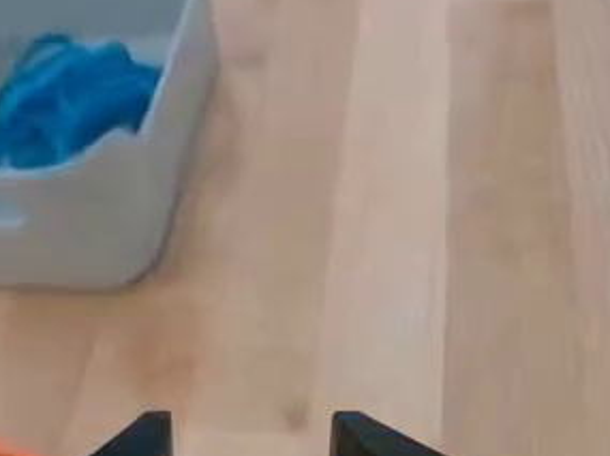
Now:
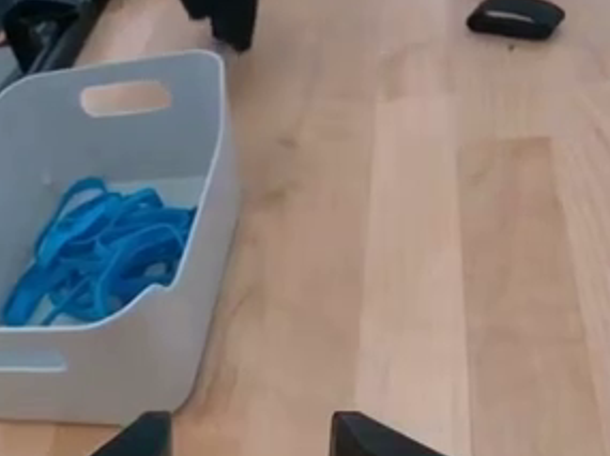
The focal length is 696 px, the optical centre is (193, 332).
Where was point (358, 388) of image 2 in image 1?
[332, 255]
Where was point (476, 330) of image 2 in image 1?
[457, 198]
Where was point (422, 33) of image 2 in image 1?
out of view
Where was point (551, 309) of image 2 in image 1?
[537, 177]
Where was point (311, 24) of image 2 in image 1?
out of view
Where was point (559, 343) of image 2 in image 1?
[543, 212]
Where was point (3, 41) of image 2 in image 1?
out of view
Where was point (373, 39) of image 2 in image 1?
out of view
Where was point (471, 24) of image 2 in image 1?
out of view
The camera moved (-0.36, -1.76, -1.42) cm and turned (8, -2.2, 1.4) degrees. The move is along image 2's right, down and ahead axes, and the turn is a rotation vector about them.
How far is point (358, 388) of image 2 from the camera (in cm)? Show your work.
Match in image 1: (332, 255)
Lens distortion: small
Without the rotation = (332, 255) rotated by (-8, 2.2, -1.4) degrees = (358, 349)
Disparity in y = 349 − 388 = -39 px
Pixels from centre = 349 − 332 = 17 px
Depth = (focal length × move down − pixels from centre × move ahead) / disparity = (696 × (-1.76) − 17 × (-1.42)) / (-39) = (-1224.96 − (-24.14)) / (-39) = -1200.82 / (-39) = 30.8 cm
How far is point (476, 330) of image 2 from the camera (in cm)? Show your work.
Match in image 1: (457, 198)
Lens distortion: small
Without the rotation = (457, 198) rotated by (-8, 2.2, -1.4) degrees = (481, 289)
Disparity in y = 289 − 330 = -41 px
Pixels from centre = 289 − 332 = -43 px
Depth = (focal length × move down − pixels from centre × move ahead) / disparity = (696 × (-1.76) − (-43) × (-1.42)) / (-41) = (-1224.96 − 61.06) / (-41) = -1286.02 / (-41) = 31.4 cm
